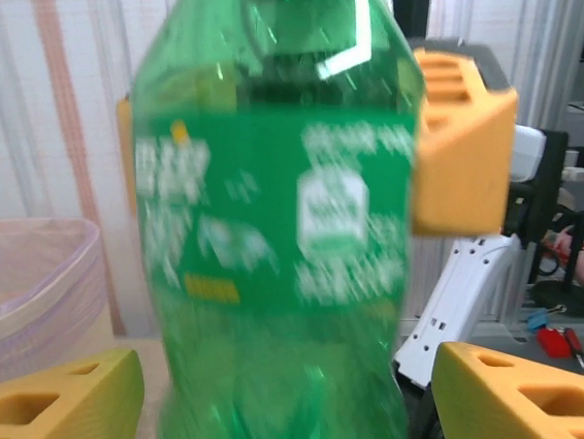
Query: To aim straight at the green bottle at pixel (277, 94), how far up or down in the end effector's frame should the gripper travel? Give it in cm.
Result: up: 6.1 cm
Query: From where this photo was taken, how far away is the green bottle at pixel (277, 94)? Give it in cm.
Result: 6.4 cm
